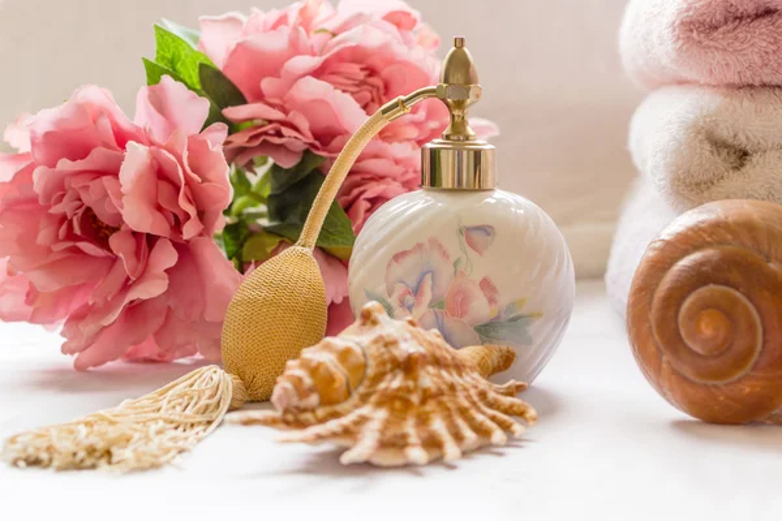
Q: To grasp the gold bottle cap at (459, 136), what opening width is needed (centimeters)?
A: Around 2.4 centimeters.
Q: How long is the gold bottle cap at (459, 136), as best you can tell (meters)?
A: Around 0.053 meters.
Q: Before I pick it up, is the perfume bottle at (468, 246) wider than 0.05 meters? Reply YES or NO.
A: YES.
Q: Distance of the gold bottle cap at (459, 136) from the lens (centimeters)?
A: Around 52.9 centimeters.
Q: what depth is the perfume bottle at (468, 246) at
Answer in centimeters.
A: Around 51.9 centimeters.
